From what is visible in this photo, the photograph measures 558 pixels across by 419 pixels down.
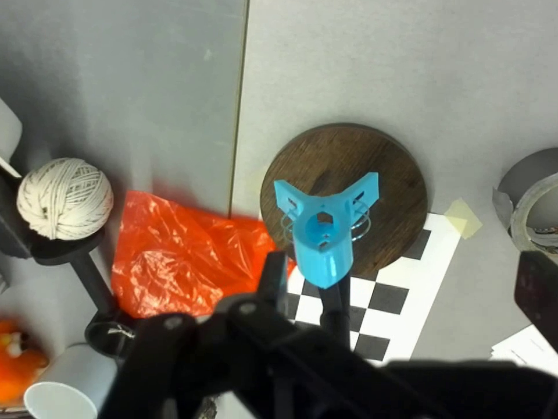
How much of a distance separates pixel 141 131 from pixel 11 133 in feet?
0.343

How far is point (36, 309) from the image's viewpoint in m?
0.571

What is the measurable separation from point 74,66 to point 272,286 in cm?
36.8

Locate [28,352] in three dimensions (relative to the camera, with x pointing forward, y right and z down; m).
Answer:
(0.590, -0.325, 0.188)

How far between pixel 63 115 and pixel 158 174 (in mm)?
103

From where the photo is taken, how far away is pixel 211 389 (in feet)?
0.386

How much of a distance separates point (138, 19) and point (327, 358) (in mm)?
374

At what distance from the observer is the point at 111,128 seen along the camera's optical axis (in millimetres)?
433

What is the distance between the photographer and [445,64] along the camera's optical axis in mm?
355

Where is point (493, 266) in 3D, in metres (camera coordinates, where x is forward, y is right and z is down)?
(0.440, 0.230, 0.061)

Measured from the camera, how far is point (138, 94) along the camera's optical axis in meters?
0.412

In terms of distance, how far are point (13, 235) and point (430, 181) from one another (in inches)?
16.68

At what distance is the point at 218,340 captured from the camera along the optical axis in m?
0.114

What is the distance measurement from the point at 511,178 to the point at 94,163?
1.347 ft

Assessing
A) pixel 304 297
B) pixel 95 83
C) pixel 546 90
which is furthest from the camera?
pixel 304 297

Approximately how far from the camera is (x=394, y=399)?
7.3 centimetres

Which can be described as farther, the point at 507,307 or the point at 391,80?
the point at 507,307

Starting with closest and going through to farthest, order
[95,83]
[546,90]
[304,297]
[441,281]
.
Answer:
[546,90] < [95,83] < [441,281] < [304,297]

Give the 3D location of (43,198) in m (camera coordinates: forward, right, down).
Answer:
(0.406, -0.210, -0.010)

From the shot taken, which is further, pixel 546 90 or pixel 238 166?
pixel 238 166

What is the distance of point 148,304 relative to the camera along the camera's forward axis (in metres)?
0.501

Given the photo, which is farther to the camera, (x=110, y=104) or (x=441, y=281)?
(x=441, y=281)

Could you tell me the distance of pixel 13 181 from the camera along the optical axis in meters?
0.453
